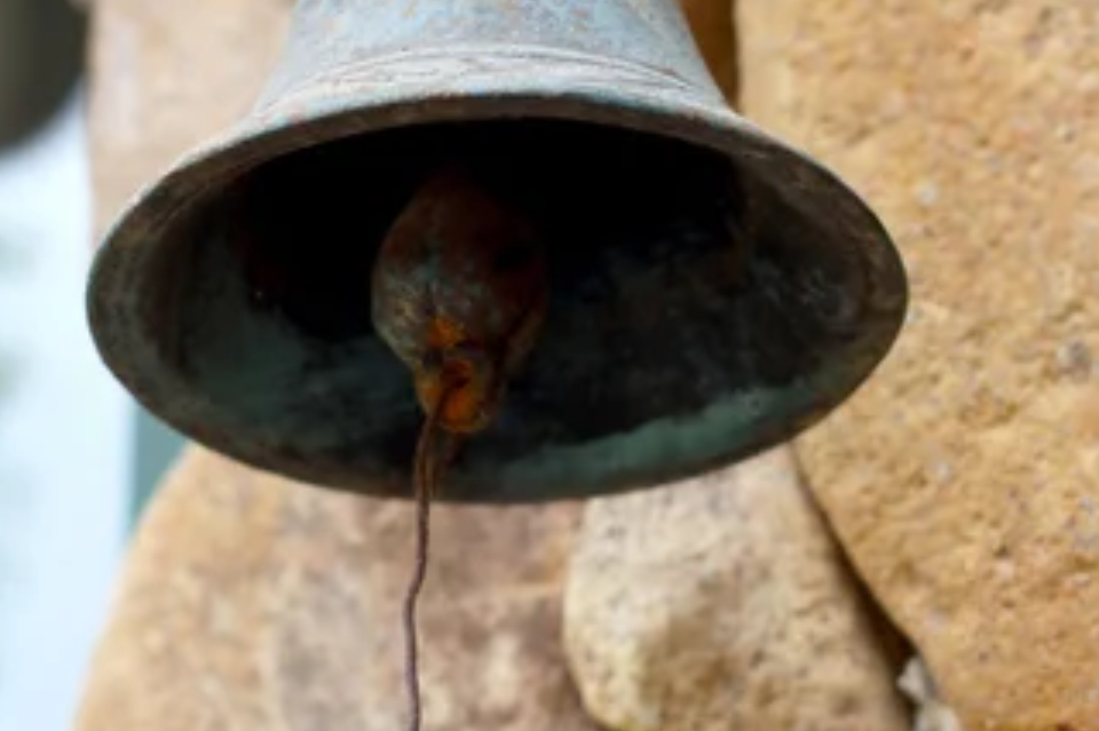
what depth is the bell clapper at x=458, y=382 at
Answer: 610 mm.
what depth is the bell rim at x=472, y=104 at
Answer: 571 mm.
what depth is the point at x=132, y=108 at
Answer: 800 mm.
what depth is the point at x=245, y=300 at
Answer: 658 mm.
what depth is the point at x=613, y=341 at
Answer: 666 mm.
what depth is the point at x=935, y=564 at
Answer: 658 mm.
